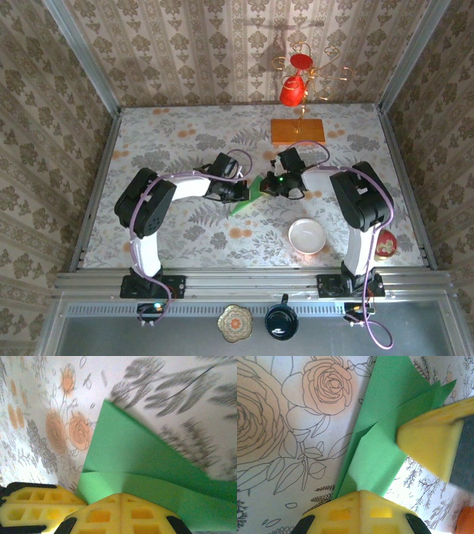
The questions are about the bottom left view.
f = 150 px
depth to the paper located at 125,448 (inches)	3
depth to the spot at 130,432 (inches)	3
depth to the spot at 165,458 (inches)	3
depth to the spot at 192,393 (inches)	2
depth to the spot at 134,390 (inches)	3
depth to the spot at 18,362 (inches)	6
